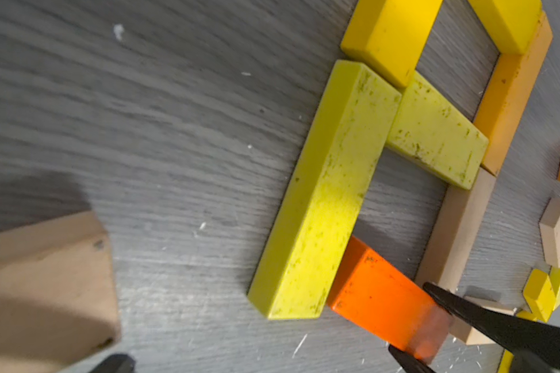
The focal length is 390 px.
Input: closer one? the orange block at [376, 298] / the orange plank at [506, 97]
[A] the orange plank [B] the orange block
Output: [B]
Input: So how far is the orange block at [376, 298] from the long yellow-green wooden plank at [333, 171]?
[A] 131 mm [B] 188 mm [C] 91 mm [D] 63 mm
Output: [D]
